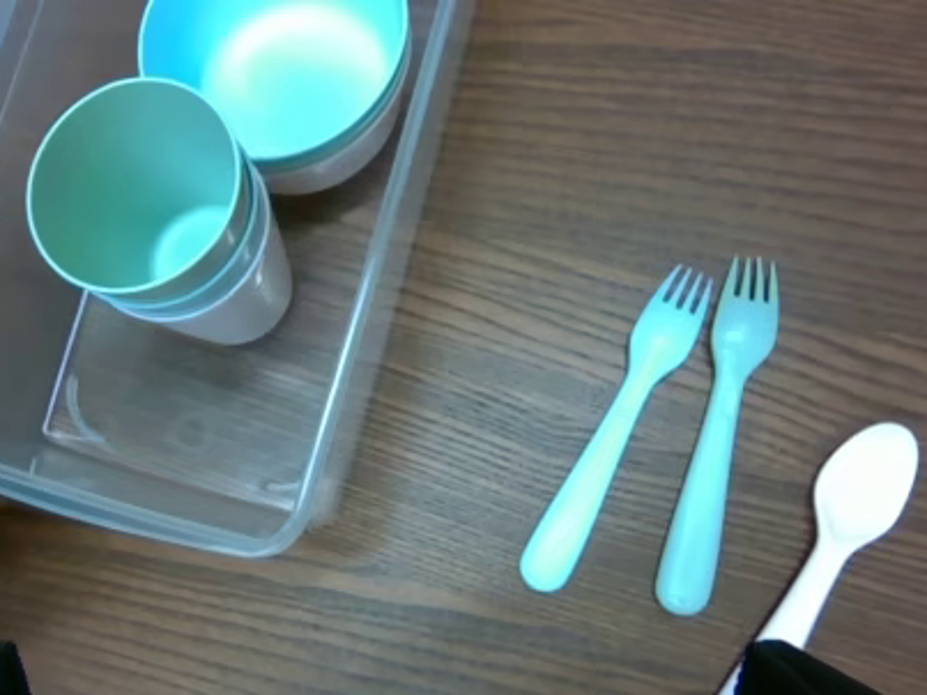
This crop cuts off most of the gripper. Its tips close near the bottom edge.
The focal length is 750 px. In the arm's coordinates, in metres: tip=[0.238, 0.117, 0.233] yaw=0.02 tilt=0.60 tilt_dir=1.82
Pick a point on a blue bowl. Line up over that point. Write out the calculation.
Blue bowl: pixel (290, 60)
Going straight down, the gripper lands at: (455, 571)
Gap right in the image ≈ -0.076 m
Gap up in the image ≈ 0.247 m
Image right, in the arm's axes = (cos(yaw), sin(yaw)) = (cos(0.02), sin(0.02)) = (1.000, 0.020)
Image up, in the arm's axes = (-sin(yaw), cos(yaw)) = (-0.020, 1.000)
Move = gap right × image right + gap up × image up = -0.076 × (1.000, 0.020) + 0.247 × (-0.020, 1.000) = (-0.081, 0.245) m
Goal = tip + move = (0.238, 0.117) + (-0.081, 0.245) = (0.157, 0.362) m
Distance to move = √((-0.081)² + 0.245²) = 0.258 m
Lined up before the move (within 0.02 m)? 0.258 ≥ 0.02, so no
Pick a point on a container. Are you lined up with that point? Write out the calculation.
Container: pixel (162, 436)
Going straight down, the gripper lands at: (455, 571)
Gap right in the image ≈ -0.143 m
Gap up in the image ≈ 0.064 m
Image right, in the arm's axes = (cos(yaw), sin(yaw)) = (cos(0.02), sin(0.02)) = (1.000, 0.020)
Image up, in the arm's axes = (-sin(yaw), cos(yaw)) = (-0.020, 1.000)
Move = gap right × image right + gap up × image up = -0.143 × (1.000, 0.020) + 0.064 × (-0.020, 1.000) = (-0.144, 0.061) m
Goal = tip + move = (0.238, 0.117) + (-0.144, 0.061) = (0.094, 0.178) m
Distance to move = √((-0.144)² + 0.061²) = 0.156 m
Lined up (within 0.02 m)? 0.156 ≥ 0.02, so no
